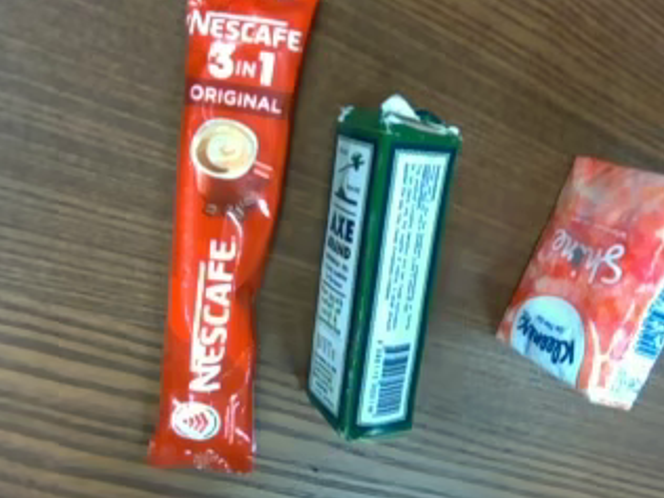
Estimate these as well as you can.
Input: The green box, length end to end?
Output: 0.099 m, roughly.
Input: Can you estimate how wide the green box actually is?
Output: Close to 0.035 m.
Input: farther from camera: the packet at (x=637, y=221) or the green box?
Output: The packet is further.
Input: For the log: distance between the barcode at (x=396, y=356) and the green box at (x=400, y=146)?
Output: It comes to 0.063 m.
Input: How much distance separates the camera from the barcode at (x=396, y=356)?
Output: Roughly 0.206 m from the viewpoint.
